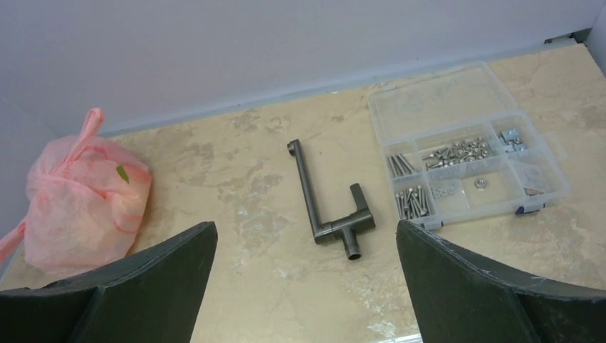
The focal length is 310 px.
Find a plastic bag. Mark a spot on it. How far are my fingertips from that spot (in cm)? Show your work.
Where the fingertips would meet: pixel (304, 230), depth ~ 14.8 cm
Plastic bag: pixel (89, 180), depth ~ 52.6 cm
Forward = object depth - fingertip depth = 52.6 - 14.8 = 37.8 cm
Right of the fingertips ~ -37.3 cm
Down from the fingertips ~ -1.8 cm
Total distance = sqrt(forward**2 + right**2 + down**2) = sqrt(37.8**2 + (-37.3)**2 + (-1.8)**2) = 53.1 cm
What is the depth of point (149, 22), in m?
0.527
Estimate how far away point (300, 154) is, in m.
0.520
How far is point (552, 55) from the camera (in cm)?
49.1
